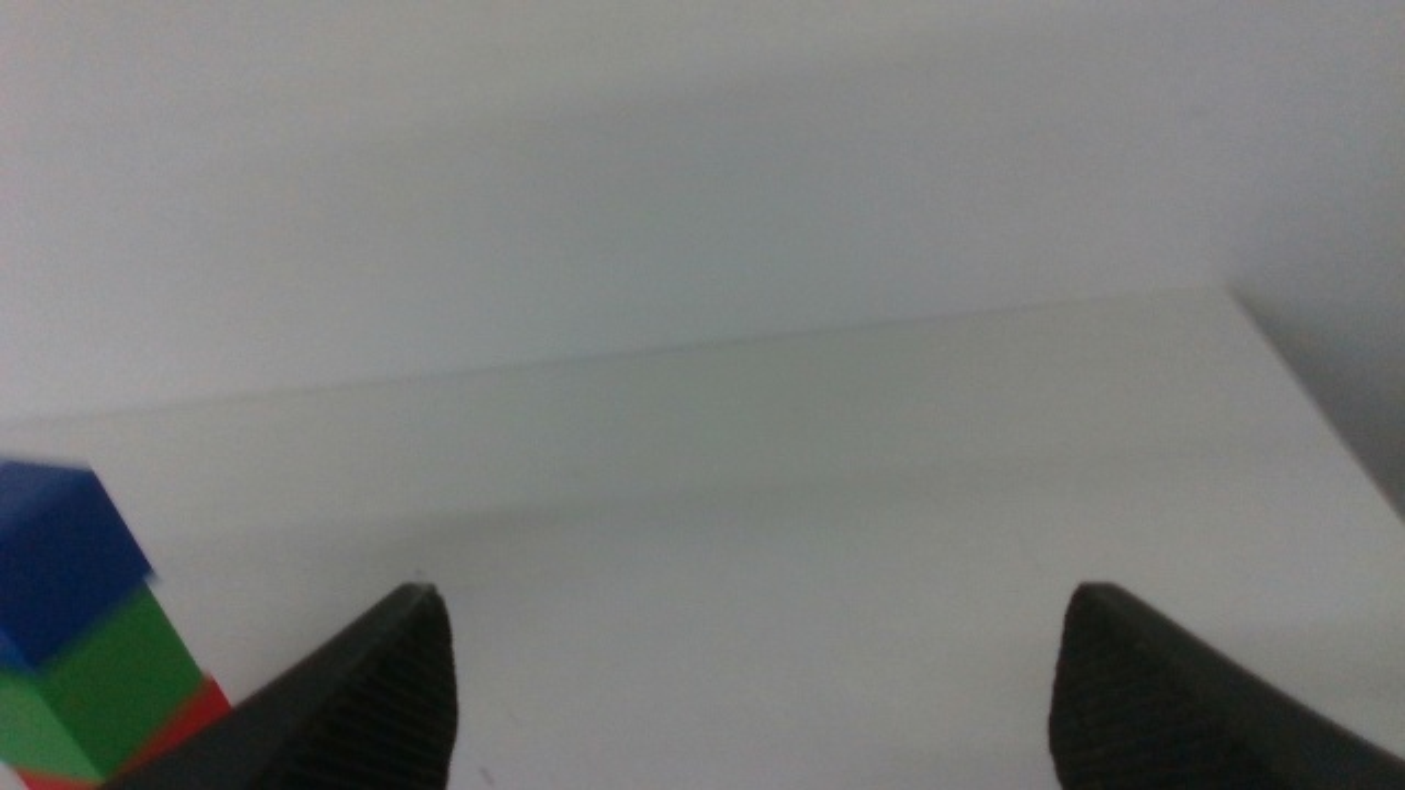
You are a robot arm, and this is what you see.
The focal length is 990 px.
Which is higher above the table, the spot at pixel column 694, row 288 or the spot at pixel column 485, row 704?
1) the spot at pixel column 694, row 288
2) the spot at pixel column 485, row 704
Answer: 1
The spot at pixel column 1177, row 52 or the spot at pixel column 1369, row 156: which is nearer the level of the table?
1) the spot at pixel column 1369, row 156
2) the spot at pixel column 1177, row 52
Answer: 1
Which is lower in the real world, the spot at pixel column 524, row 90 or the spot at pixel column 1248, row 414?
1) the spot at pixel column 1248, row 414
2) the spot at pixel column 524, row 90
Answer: 1
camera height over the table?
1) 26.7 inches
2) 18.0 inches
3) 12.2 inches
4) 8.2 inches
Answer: 3
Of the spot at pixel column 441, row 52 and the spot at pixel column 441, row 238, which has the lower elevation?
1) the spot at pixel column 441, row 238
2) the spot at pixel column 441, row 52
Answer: 1
